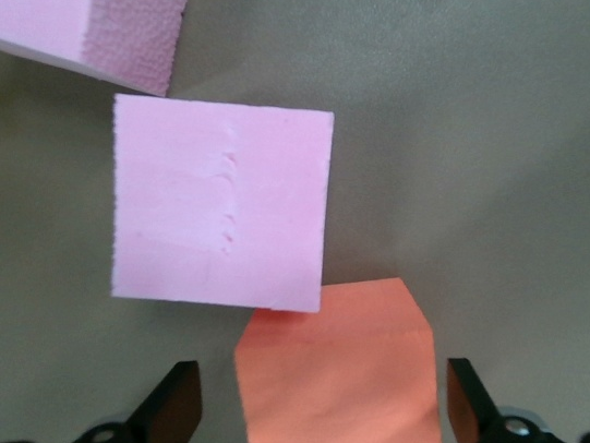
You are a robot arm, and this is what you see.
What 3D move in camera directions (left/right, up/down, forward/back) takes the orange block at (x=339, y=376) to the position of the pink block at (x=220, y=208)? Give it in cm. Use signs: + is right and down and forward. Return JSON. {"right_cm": -3.4, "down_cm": -5.1, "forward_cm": -0.5}
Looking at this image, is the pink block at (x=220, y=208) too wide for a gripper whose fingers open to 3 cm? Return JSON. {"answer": true}
